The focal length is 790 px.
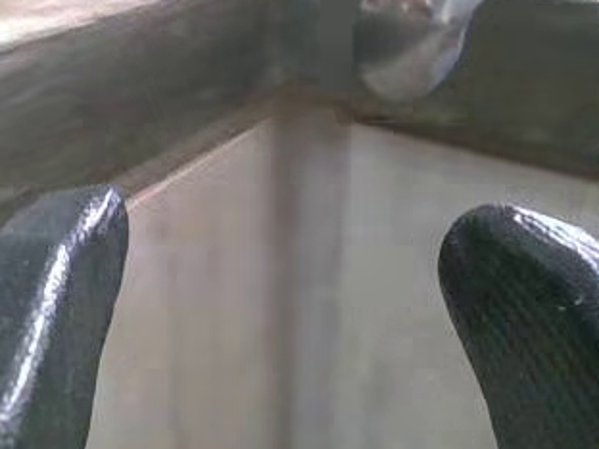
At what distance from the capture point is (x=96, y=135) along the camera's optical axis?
323 millimetres

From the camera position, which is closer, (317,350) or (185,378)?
(185,378)

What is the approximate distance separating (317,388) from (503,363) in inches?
18.95

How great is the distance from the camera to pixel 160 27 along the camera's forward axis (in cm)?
33.7

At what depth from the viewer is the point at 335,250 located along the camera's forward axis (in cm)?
49.4

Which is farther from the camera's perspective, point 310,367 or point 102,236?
point 310,367

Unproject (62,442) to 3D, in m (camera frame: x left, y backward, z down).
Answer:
(0.021, -0.071, 0.020)

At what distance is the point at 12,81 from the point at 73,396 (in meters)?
0.227

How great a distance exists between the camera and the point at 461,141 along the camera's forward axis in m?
0.405

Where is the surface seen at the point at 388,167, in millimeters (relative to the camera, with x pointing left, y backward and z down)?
(-49, -441, -32)

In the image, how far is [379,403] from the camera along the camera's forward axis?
540 mm

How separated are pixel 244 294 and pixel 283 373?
9.9 cm

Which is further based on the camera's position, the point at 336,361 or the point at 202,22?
the point at 336,361

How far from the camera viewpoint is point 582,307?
75 mm

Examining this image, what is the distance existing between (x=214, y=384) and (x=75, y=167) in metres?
0.199

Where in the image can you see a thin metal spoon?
(413, 35)

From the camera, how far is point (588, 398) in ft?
0.235

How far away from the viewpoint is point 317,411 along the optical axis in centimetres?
57.0
